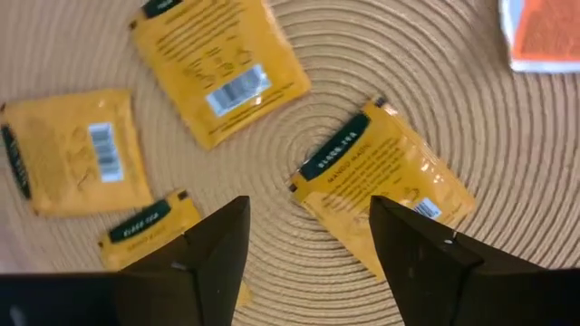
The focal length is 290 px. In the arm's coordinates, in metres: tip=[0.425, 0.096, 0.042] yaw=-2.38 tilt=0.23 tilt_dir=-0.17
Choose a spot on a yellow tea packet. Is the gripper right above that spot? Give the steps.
Yellow tea packet: at (69, 132)
Spot straight below the gripper: (320, 184)
Gap right in the picture ≈ -0.131 m
Gap up in the picture ≈ 0.024 m
Picture right, in the arm's axes = (cos(yaw), sin(yaw)) = (cos(-2.38), sin(-2.38)) = (-0.724, -0.690)
Picture up, in the arm's axes = (-sin(yaw), cos(yaw)) = (0.690, -0.724)
Move = gap right × picture right + gap up × picture up = -0.131 × (-0.724, -0.690) + 0.024 × (0.690, -0.724) = (0.111, 0.073) m
Target = tip + move = (0.425, 0.096) + (0.111, 0.073) = (0.536, 0.169) m
Distance to move = √(0.111² + 0.073²) = 0.133 m
Lined up (within 0.02 m)? 0.133 ≥ 0.02, so no
